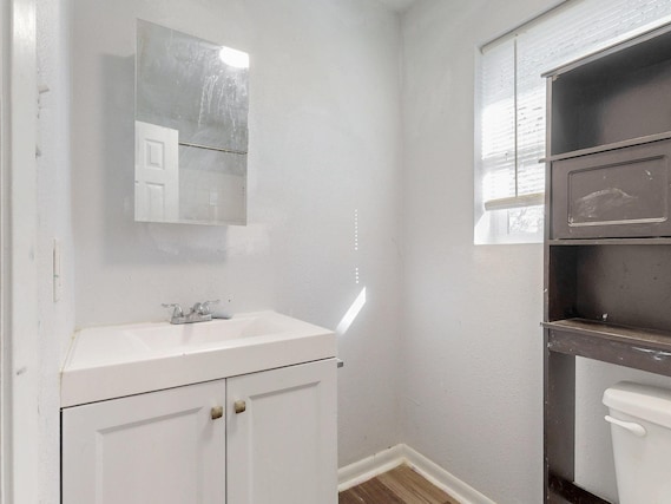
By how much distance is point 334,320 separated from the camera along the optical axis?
1.76 m

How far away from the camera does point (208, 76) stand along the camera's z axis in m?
1.39

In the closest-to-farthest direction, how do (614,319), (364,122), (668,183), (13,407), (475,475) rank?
(13,407) → (668,183) → (614,319) → (475,475) → (364,122)

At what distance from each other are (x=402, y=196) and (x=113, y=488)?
1726mm

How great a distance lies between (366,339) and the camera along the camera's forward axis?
1.86 m

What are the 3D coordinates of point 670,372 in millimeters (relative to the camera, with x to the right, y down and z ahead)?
(841, 302, 863)

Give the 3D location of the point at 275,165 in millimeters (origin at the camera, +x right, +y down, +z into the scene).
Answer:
(-275, -395, 1598)

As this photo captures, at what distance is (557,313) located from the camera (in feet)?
3.77

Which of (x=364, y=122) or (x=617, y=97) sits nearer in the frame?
(x=617, y=97)

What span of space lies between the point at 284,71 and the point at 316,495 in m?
1.71

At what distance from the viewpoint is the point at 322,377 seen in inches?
45.3

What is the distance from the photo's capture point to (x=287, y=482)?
108cm

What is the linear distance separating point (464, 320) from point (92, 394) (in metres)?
1.43

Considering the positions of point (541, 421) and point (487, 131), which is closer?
point (541, 421)

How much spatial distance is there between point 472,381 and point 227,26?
6.23ft

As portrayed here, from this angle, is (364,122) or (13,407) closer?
(13,407)

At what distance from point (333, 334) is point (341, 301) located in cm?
60

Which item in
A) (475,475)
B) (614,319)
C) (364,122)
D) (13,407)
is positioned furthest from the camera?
(364,122)

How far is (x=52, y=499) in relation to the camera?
27.7 inches

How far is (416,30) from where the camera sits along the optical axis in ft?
6.18

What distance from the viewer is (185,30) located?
55.0 inches

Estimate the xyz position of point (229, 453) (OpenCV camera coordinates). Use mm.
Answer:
(-297, 565, 977)

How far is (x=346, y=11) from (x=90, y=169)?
1.44 m
